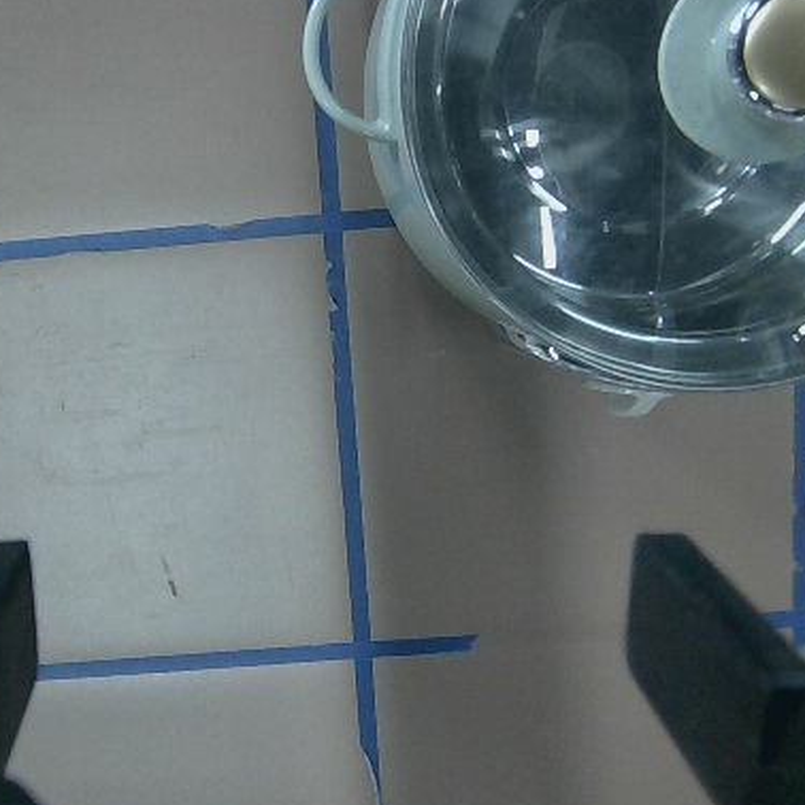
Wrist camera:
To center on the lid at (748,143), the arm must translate right.
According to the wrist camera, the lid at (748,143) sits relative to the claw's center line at 61 millimetres up.
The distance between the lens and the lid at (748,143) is 332 millimetres.
